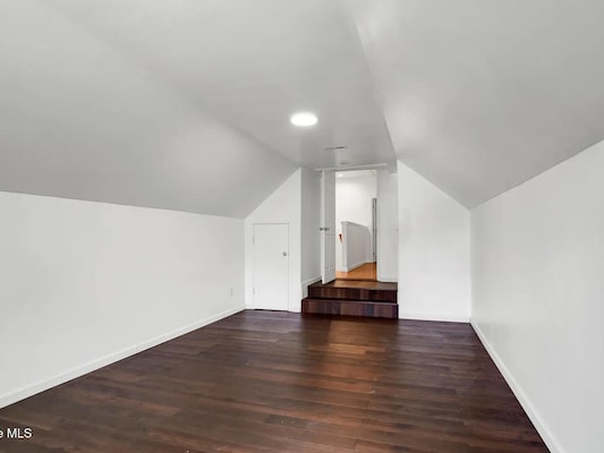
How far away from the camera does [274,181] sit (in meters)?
5.49

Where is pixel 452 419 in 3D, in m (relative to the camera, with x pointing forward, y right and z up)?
(2.32, 0.96, -1.24)

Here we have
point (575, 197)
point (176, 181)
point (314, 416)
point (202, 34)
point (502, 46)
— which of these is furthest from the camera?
point (176, 181)

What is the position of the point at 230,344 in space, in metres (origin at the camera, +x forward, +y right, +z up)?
(3.94, -0.78, -1.30)

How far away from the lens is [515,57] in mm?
1207

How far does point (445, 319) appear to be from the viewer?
4.96 metres

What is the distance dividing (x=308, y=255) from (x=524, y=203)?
3.82m

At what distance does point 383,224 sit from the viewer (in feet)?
21.9

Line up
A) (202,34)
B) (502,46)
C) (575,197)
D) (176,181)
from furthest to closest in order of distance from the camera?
(176,181)
(202,34)
(575,197)
(502,46)

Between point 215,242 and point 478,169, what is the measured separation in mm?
3502

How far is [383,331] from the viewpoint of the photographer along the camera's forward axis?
4446 mm

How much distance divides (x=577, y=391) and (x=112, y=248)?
3.57 metres

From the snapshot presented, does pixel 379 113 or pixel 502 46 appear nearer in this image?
pixel 502 46

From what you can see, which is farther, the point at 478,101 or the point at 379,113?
the point at 379,113

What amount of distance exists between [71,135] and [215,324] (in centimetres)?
315

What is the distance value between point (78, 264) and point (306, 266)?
11.1ft

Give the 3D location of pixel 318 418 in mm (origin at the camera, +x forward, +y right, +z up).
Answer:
(2335, 109, -1244)

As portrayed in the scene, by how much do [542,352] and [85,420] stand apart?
283 centimetres

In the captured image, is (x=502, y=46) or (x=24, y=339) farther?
(x=24, y=339)

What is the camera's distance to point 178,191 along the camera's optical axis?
3934 millimetres

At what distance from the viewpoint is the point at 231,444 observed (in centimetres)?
205

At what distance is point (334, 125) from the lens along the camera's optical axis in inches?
139

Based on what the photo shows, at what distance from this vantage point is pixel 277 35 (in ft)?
6.46
